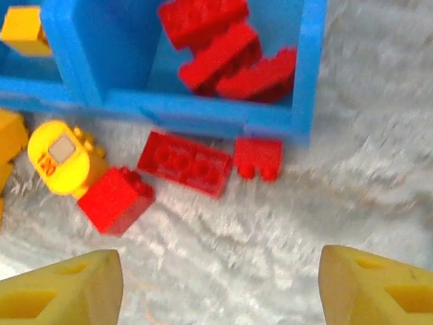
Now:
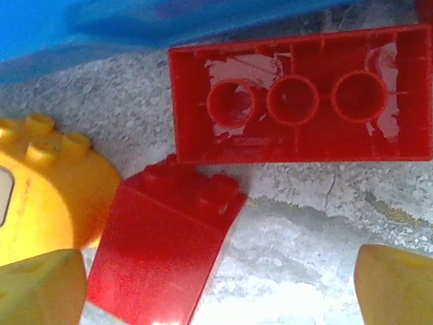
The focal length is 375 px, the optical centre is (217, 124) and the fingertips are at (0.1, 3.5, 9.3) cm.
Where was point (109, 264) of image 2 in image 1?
[93, 195]
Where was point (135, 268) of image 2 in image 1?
[102, 198]
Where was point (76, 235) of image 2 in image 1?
[86, 180]
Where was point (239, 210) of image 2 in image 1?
[150, 202]
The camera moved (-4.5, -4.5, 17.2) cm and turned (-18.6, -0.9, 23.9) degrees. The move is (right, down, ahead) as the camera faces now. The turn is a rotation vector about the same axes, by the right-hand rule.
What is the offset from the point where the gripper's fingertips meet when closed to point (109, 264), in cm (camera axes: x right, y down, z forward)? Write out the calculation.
Match in image 1: (93, 195)
Lens distortion: small
Without the rotation = (93, 195) rotated by (18.6, 0.9, -23.9) degrees = (116, 117)
Disparity in y = 117 - 264 = -147 px
Pixels from centre = 117 - 124 = -7 px
Depth = (focal length × move down - pixels from centre × move ahead) / disparity = (375 × (-4.5) - (-7) × 17.2) / (-147) = (-1687.5 - (-120.4)) / (-147) = -1567.1 / (-147) = 10.7 cm
Right of the camera = (x - centre x) × depth / focal length = (109 - 217) × 10.7 / 375 = -3.1 cm
Down from the camera = (y - centre y) × depth / focal length = (264 - 124) × 10.7 / 375 = 4.0 cm
From the fingertips = (right, down, depth) - fingertips = (-3.1, 4.0, 10.7) - (0.1, 3.5, 9.3) = (-3.2, 0.5, 1.4) cm
Between the fingers? maybe
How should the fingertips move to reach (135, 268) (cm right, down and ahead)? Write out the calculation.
Match in image 1: (102, 198)
Lens distortion: small
Without the rotation = (102, 198) rotated by (18.6, 0.9, -23.9) degrees = (125, 116)
Disparity in y = 116 - 268 = -152 px
Pixels from centre = 116 - 124 = -8 px
Depth = (focal length × move down - pixels from centre × move ahead) / disparity = (375 × (-4.5) - (-8) × 17.2) / (-152) = (-1687.5 - (-137.6)) / (-152) = -1549.9 / (-152) = 10.2 cm
Right of the camera = (x - centre x) × depth / focal length = (135 - 217) × 10.2 / 375 = -2.2 cm
Down from the camera = (y - centre y) × depth / focal length = (268 - 124) × 10.2 / 375 = 3.9 cm
From the fingertips = (right, down, depth) - fingertips = (-2.2, 3.9, 10.2) - (0.1, 3.5, 9.3) = (-2.3, 0.4, 0.9) cm
Between the fingers? maybe
